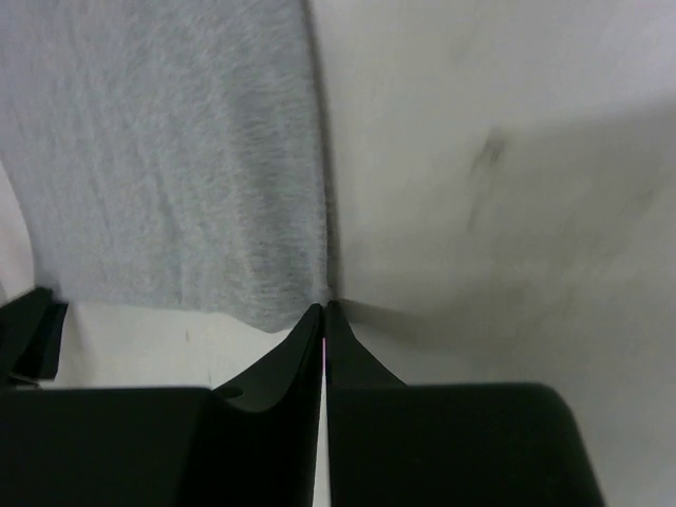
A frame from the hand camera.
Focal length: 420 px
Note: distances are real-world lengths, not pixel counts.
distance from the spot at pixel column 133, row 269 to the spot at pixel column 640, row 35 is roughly 26 cm
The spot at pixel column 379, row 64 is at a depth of 11 cm.
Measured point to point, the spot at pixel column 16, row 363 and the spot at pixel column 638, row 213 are 44 cm apart.
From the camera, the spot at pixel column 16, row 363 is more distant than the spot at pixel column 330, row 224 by 20 cm.
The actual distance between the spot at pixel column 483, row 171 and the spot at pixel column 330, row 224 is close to 6 cm.
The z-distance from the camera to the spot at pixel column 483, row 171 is 10 cm.
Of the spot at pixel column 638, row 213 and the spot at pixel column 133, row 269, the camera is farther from the spot at pixel column 133, row 269.
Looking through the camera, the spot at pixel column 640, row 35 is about 8 cm away.
